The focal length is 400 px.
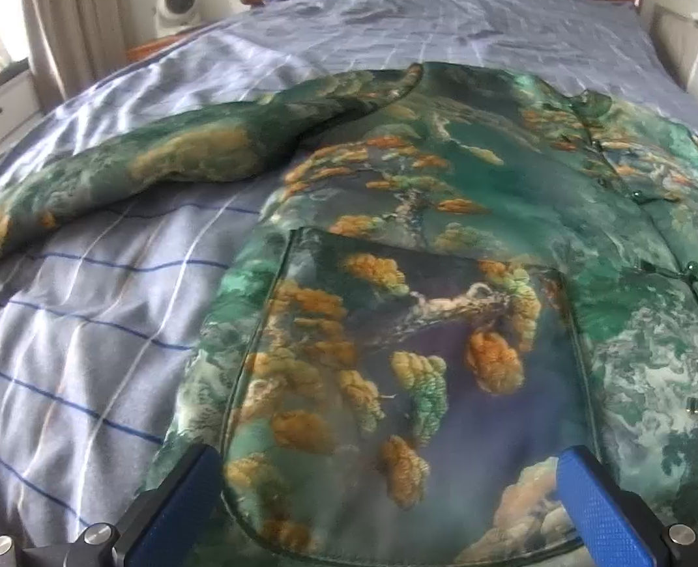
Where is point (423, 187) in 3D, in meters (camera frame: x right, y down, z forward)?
(0.046, -0.061, 0.250)

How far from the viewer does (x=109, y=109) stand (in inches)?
19.93

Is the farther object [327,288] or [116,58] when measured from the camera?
[116,58]

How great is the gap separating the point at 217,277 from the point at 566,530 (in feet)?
0.71

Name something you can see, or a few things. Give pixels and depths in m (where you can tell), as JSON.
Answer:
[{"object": "blue checked duvet", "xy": [32, 372]}, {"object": "patterned jacket", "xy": [521, 241], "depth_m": 0.217}, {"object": "large patch pocket", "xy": [391, 396], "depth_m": 0.153}]

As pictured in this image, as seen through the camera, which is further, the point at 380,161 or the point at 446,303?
the point at 380,161

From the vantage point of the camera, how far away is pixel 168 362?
0.643 feet

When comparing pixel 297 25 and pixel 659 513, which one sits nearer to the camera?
pixel 659 513

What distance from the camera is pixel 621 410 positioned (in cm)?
14.1

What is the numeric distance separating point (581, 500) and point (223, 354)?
5.61 inches

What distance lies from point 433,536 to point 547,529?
42 millimetres

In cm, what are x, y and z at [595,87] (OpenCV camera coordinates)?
(45.3, -39.7, 60.8)

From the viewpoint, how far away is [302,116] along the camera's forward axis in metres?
0.30

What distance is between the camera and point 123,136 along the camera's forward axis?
0.34m

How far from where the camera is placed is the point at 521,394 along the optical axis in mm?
151

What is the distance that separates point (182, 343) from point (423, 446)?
0.14 metres

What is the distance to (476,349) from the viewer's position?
0.17m

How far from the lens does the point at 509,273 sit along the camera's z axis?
0.647 feet
